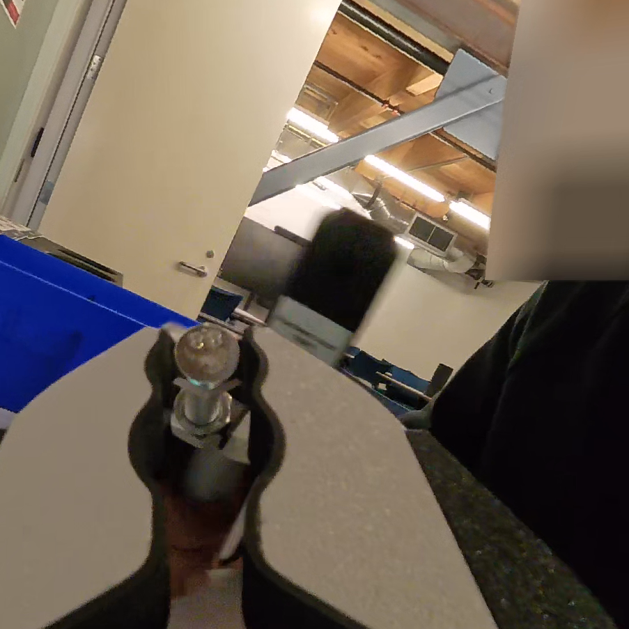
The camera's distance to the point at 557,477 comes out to 33.9 centimetres.
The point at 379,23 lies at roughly 400.5 centimetres from the camera.
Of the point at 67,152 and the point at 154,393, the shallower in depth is the point at 154,393.
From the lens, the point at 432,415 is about 47.3 centimetres away.
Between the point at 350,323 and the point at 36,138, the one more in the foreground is the point at 350,323.
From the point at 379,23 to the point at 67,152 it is 225.8 centimetres.
